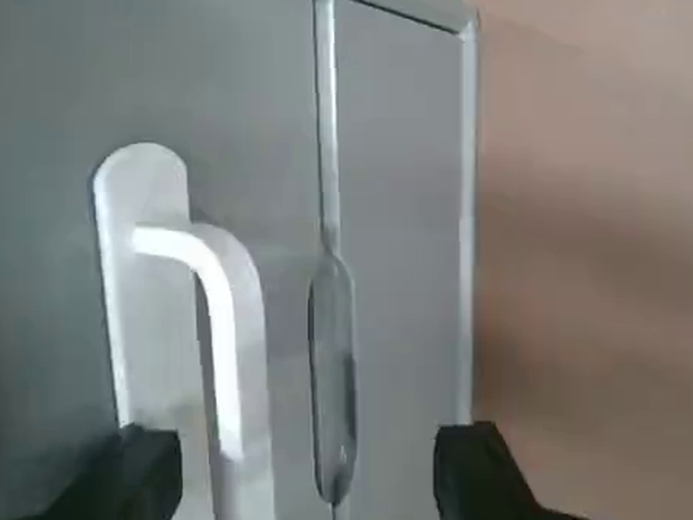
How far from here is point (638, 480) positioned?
14.14 inches

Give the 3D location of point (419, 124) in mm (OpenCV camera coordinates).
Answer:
(37, -69, 303)

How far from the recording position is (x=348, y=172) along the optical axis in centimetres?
24.6

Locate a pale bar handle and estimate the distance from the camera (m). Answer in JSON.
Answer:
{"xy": [237, 335], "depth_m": 0.147}

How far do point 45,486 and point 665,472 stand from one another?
340mm

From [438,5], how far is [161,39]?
19.1 cm

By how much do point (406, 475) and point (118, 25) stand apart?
0.26 m

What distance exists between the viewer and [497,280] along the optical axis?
0.38 metres

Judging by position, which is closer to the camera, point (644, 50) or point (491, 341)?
point (644, 50)

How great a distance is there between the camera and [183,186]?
16.5 centimetres

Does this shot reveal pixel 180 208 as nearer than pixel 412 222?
Yes

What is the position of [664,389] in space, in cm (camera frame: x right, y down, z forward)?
(18.2, 7.4, 34.1)

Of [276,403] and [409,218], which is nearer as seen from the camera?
[276,403]

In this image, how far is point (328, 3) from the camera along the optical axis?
0.22 m

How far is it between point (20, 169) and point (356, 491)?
0.681 ft

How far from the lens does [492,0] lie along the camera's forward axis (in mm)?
346

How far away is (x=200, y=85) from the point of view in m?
0.17

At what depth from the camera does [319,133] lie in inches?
8.99
